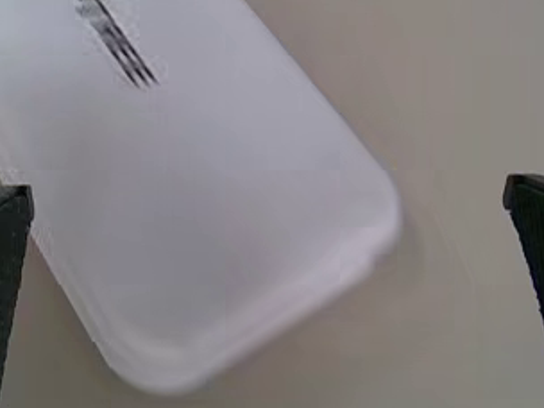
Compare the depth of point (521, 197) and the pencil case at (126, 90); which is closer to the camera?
point (521, 197)

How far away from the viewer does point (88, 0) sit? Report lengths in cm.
22.1 centimetres

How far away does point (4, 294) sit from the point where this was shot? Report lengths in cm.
8.9 centimetres

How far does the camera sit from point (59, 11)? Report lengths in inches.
8.5 inches

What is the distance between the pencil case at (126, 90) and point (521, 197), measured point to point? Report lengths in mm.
138 millimetres

